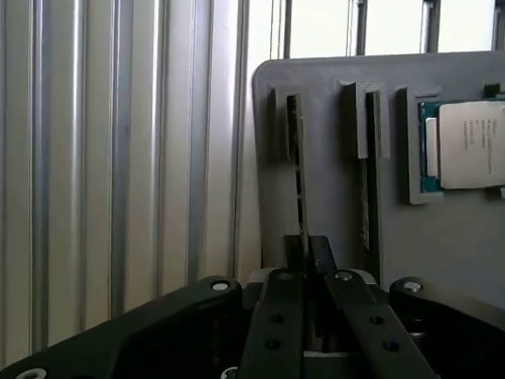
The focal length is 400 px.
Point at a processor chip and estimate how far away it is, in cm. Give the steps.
Pixel: (475, 129)
Edges: (478, 102), (479, 188)
Size in pixels = √((479 - 478)² + (188 - 102)²) = 86 px
Physical size ≈ 4.3 cm
Distance from the camera = focal length · physical size / size in pixels = 400 · 4.3 / 86 = 20.0 cm
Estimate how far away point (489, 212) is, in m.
0.21
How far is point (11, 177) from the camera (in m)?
0.20
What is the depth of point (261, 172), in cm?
20.7
